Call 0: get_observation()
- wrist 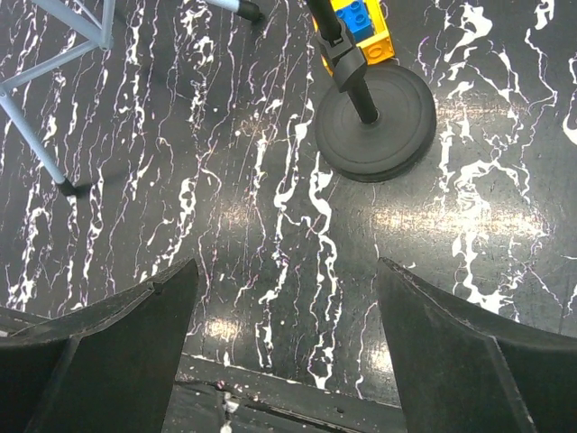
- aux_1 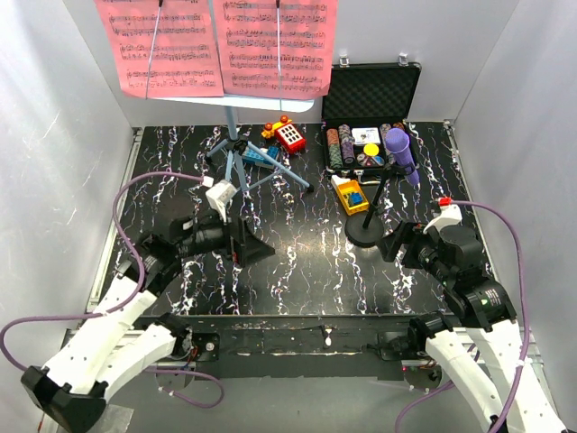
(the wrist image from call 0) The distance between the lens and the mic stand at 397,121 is 12.5 inches.
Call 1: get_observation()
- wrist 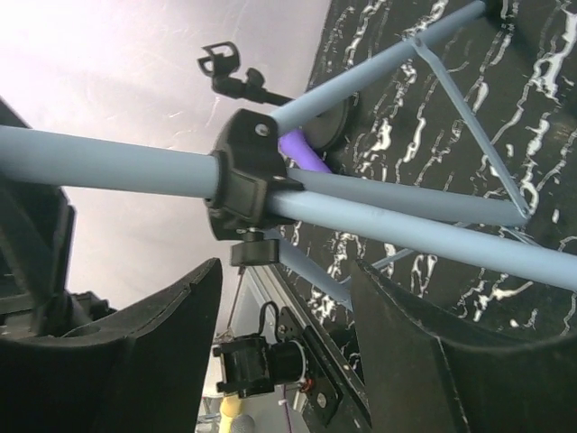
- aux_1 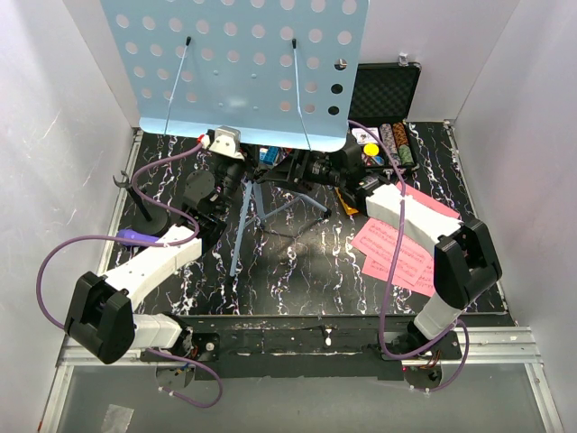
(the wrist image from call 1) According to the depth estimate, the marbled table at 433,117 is 15.1 inches from the camera.
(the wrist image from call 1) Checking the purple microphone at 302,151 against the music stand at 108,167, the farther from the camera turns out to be the purple microphone.
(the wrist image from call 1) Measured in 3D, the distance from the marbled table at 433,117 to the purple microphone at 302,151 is 8.7 inches.
